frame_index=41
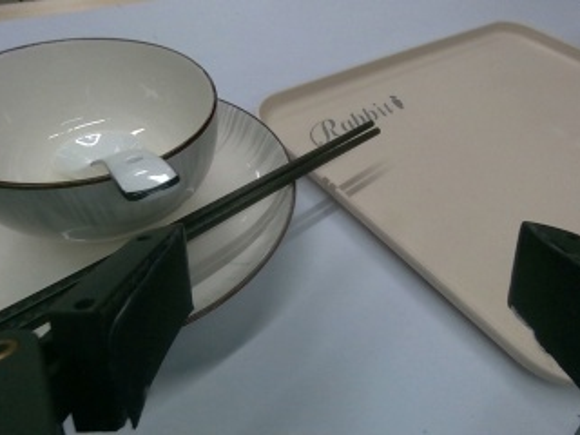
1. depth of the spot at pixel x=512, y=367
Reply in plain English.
Approximately 181 mm.
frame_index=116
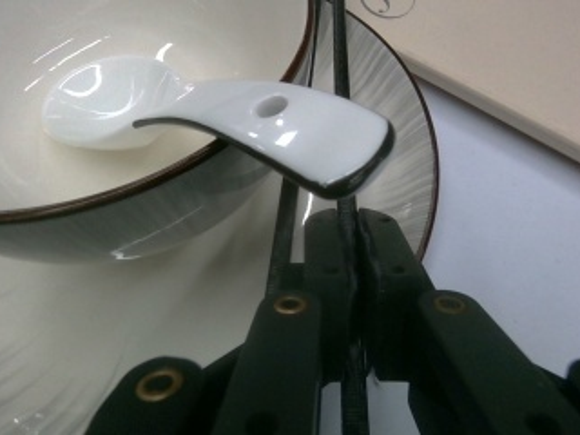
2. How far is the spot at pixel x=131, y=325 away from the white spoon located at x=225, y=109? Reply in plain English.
Roughly 87 mm in a straight line.
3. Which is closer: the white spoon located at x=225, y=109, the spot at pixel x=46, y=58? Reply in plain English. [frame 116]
The white spoon located at x=225, y=109, it seems.
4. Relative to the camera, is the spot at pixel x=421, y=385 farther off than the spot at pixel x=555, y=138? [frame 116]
nope
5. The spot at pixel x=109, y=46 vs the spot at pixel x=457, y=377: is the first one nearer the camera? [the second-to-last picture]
nope
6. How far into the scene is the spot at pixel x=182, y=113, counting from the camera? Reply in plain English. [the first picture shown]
Somewhere near 207 mm.
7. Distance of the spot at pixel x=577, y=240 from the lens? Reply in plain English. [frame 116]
Estimated at 144 mm.
